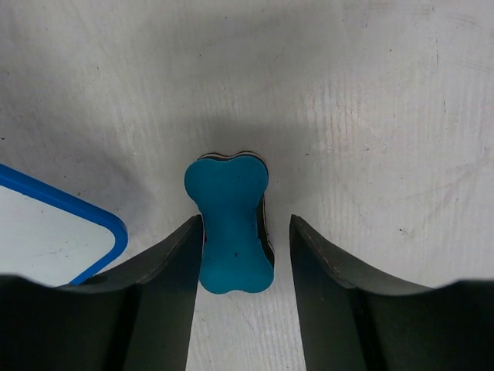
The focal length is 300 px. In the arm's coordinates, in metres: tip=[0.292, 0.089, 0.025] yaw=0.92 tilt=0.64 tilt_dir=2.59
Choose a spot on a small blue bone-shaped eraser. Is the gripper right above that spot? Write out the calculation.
Small blue bone-shaped eraser: at (227, 187)
Where the gripper would land: (245, 225)
Error right in the picture: about -0.008 m
Error up in the picture: about 0.020 m
Picture right, in the arm's axes = (cos(yaw), sin(yaw)) = (cos(0.92), sin(0.92)) = (0.606, 0.796)
Picture up, in the arm's axes = (-sin(yaw), cos(yaw)) = (-0.796, 0.606)
Move = error right * picture right + error up * picture up = -0.008 * (0.606, 0.796) + 0.020 * (-0.796, 0.606) = (-0.021, 0.006) m
Goal = tip + move = (0.292, 0.089) + (-0.021, 0.006) = (0.271, 0.095) m
Length of the move = sqrt((-0.021)^2 + 0.006^2) = 0.022 m
Lined up (within 0.02 m)? 0.022 >= 0.02, so no
